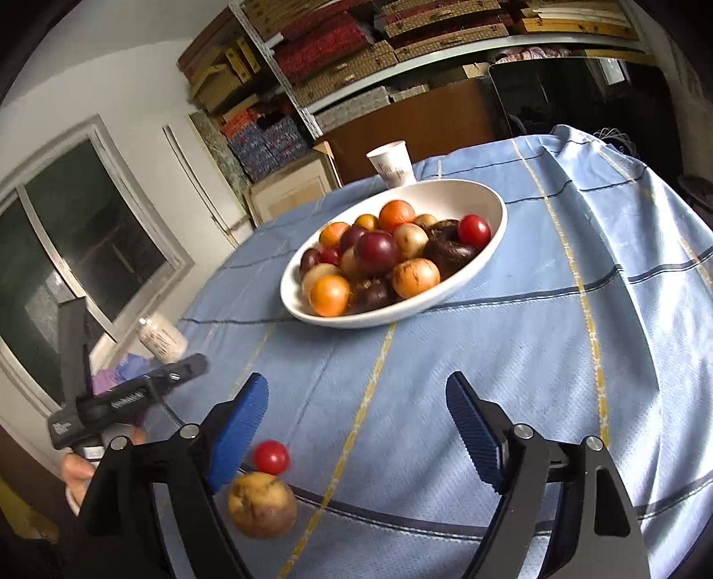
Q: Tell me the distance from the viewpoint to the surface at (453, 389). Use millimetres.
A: Roughly 98 millimetres from the viewpoint.
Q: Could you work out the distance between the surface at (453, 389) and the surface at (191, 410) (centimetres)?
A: It comes to 31.4 centimetres.
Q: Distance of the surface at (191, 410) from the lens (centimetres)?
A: About 27.3 centimetres from the camera.
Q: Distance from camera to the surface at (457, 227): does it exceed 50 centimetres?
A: Nope
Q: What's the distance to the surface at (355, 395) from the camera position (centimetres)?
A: The surface at (355, 395) sits about 19.6 centimetres away.
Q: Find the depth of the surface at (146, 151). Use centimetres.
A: The camera is 100.9 centimetres from the surface at (146, 151).
